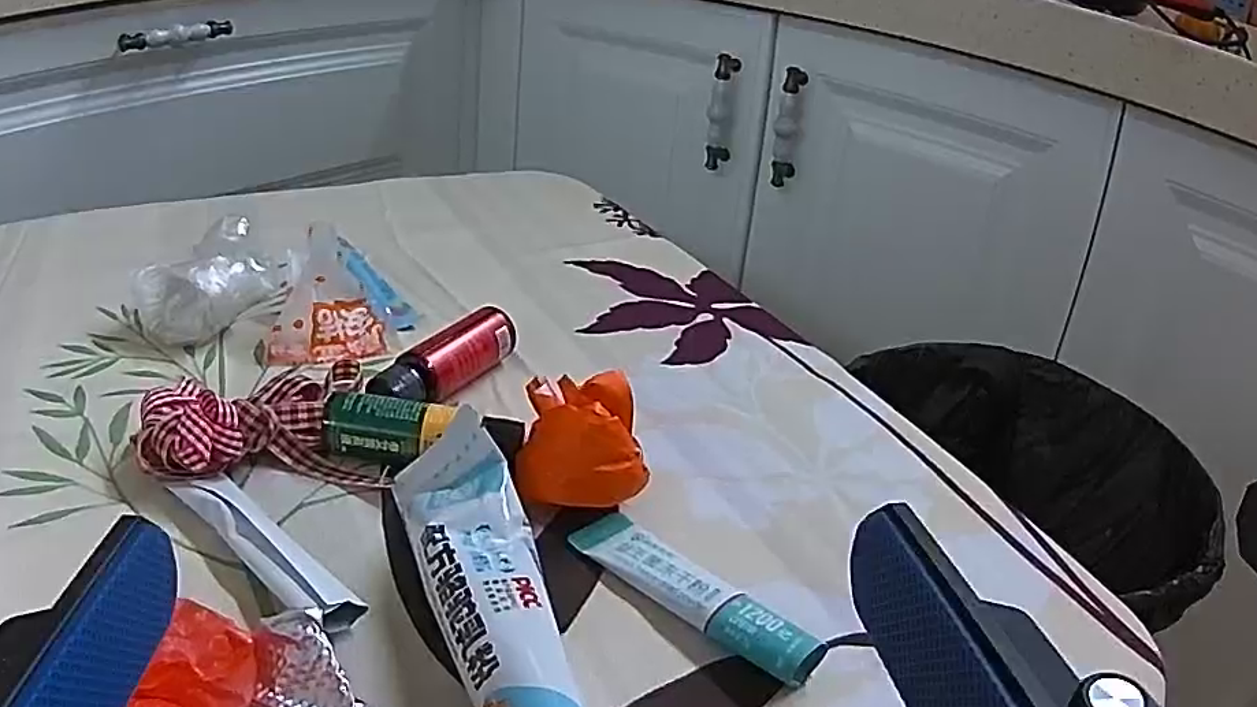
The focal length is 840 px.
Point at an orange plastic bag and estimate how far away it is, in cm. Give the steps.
Pixel: (579, 456)
Endpoints: (522, 448), (634, 437)
Apparent span = sqrt((634 - 522)^2 + (448 - 437)^2) = 113 px
Real span: about 3.6 cm
Distance from the camera = focal length * real span / apparent span = 840 * 3.6 / 113 = 26.8 cm
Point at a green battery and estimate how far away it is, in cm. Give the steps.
Pixel: (365, 424)
Endpoints: (325, 421), (439, 435)
Apparent span = sqrt((439 - 325)^2 + (435 - 421)^2) = 115 px
Real span: about 4.1 cm
Distance from the camera = focal length * real span / apparent span = 840 * 4.1 / 115 = 29.9 cm
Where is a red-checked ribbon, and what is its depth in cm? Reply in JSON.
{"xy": [199, 431], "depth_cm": 26.0}
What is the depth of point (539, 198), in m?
0.556
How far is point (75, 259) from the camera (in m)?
0.440
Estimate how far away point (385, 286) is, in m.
0.406
